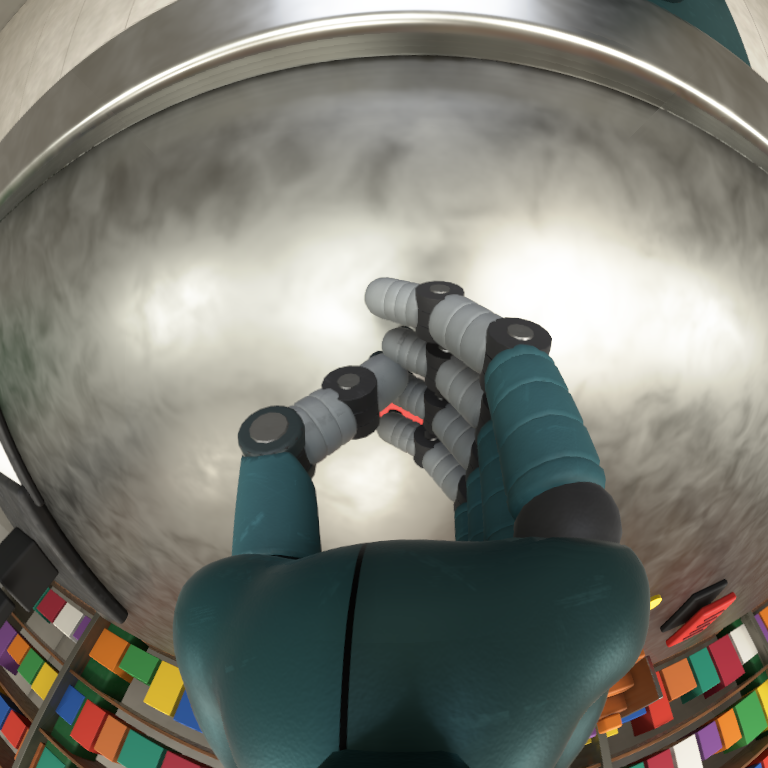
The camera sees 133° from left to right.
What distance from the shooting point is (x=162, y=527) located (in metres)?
0.367

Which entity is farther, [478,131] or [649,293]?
[649,293]

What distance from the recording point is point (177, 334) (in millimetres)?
248

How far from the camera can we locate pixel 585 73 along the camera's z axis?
0.123 meters

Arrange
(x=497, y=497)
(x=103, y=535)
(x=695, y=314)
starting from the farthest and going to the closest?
(x=103, y=535) → (x=695, y=314) → (x=497, y=497)

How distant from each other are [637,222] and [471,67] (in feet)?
0.551

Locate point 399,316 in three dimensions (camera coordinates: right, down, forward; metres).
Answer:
(0.005, -0.023, 0.109)

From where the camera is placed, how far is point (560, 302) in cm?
21.3

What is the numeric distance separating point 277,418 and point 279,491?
28mm

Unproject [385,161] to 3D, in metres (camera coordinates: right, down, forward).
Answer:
(0.001, -0.149, 0.186)

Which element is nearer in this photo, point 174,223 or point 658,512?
point 174,223

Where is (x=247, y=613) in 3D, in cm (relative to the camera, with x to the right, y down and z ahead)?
(-1.7, 2.9, 3.3)

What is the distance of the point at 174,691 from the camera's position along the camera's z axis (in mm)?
1172

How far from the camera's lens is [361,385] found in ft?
0.386

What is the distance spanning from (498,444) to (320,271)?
0.194m

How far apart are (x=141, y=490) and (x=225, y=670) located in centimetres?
44.8

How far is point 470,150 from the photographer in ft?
0.582

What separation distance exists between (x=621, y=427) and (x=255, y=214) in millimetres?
355

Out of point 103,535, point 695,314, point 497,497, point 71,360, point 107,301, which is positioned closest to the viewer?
point 497,497

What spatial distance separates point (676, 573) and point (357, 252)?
69.6 cm

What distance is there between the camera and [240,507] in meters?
0.080

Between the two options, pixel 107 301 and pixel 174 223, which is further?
pixel 107 301

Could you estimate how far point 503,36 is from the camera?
0.109m
